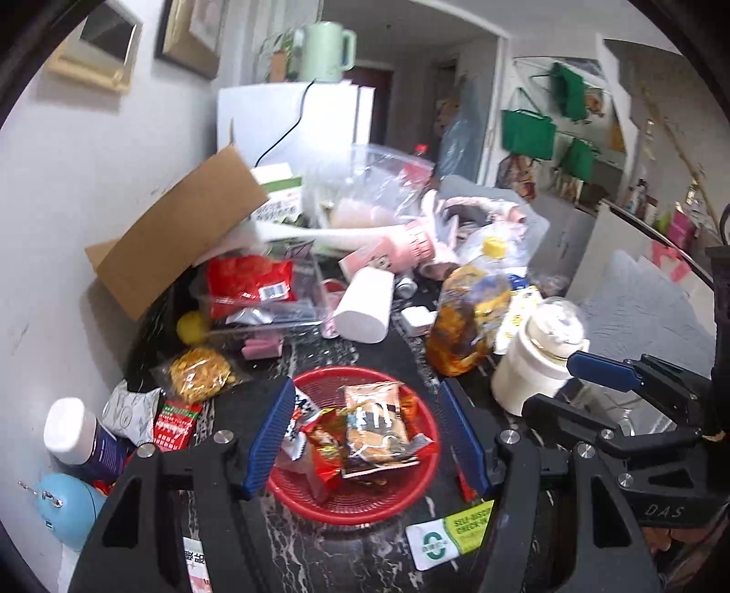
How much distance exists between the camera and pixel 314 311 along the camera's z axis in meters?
0.411

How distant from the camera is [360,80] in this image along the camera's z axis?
2.717m

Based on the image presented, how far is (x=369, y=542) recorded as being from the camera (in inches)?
7.99

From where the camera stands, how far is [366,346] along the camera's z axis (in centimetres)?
42.8

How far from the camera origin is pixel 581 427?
8.8 cm

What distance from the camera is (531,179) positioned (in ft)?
5.378

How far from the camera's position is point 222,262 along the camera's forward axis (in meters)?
0.389

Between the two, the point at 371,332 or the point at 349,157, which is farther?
the point at 349,157

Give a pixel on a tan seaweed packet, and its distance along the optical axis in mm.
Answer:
(374, 424), 251 mm

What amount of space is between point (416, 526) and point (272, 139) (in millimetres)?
971

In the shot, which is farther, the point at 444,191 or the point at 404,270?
the point at 444,191

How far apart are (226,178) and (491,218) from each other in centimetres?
58.0

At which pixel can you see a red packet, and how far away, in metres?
(176, 424), 0.265 metres

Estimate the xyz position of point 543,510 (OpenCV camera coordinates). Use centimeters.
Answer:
(21.5, 24.1, 21.7)

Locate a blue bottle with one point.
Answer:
[82,438]

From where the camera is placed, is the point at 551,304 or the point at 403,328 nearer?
the point at 551,304

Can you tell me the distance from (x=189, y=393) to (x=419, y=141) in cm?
327.3

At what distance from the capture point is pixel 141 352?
1.160 ft

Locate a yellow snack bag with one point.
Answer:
(199, 374)

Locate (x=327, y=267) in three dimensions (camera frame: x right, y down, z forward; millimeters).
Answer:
(-77, -89, 594)

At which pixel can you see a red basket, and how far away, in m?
[361, 507], 0.227 m

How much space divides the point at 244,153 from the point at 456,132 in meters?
1.711
